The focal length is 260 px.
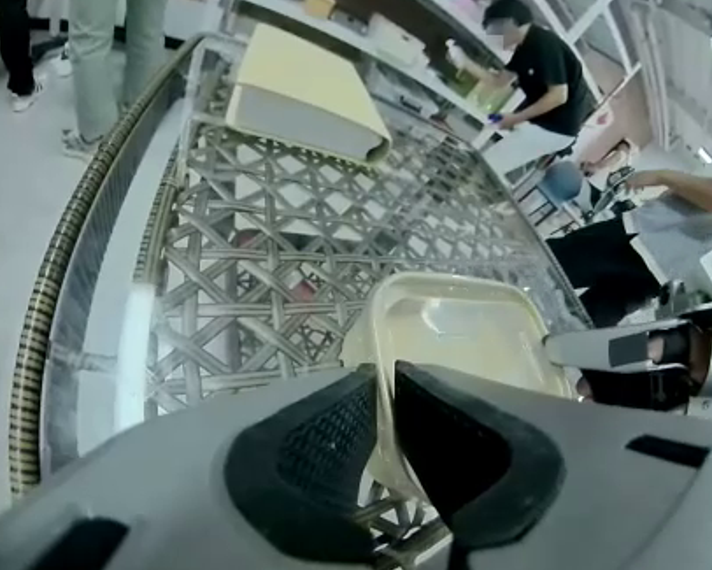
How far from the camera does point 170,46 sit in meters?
1.131

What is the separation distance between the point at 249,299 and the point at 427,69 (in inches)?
68.43

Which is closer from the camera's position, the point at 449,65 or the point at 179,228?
the point at 179,228

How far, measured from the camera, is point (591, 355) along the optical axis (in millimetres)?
156

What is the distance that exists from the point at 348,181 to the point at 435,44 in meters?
2.093

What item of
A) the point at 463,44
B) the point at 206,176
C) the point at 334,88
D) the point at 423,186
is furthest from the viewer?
the point at 463,44

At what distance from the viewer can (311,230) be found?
20.3 cm

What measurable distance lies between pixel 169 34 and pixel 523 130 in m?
2.252

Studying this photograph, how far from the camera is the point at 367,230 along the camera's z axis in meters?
0.236

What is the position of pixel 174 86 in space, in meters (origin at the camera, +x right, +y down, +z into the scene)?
(-0.194, -0.193, 0.197)

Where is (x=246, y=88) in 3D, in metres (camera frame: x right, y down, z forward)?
(-0.089, -0.148, 0.163)

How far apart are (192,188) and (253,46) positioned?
178 mm

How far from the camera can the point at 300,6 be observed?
82.8 centimetres

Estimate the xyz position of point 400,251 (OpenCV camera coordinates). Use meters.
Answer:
(0.042, -0.031, 0.245)

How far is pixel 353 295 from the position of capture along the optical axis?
0.642ft

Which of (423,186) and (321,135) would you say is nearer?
(321,135)

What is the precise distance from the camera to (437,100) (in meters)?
1.830

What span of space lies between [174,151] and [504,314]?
0.893ft

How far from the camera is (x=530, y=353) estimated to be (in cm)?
19.4

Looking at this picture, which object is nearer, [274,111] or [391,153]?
[274,111]

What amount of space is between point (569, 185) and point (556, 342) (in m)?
2.851

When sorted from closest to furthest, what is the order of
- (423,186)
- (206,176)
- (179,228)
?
(179,228) < (206,176) < (423,186)

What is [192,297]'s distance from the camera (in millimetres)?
138
